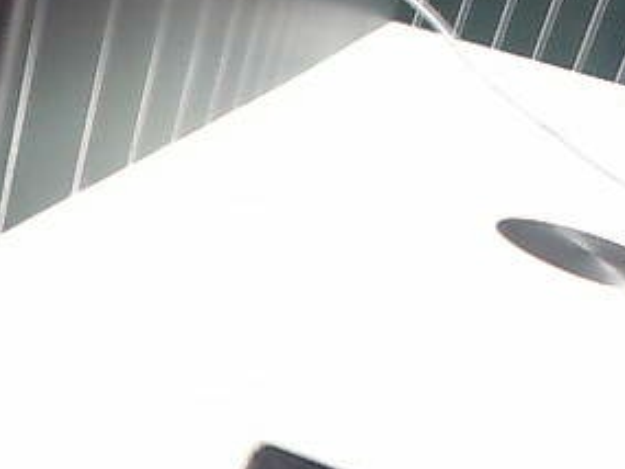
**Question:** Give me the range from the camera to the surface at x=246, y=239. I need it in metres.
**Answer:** 0.650 metres

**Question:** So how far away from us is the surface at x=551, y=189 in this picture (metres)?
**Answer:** 1.098 metres

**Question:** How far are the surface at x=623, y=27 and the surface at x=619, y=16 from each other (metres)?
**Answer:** 0.022 metres

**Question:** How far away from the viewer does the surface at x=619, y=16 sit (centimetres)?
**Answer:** 191.1 centimetres

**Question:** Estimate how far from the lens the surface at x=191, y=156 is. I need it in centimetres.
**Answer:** 61.2 centimetres

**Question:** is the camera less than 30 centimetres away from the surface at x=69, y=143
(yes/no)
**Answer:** no

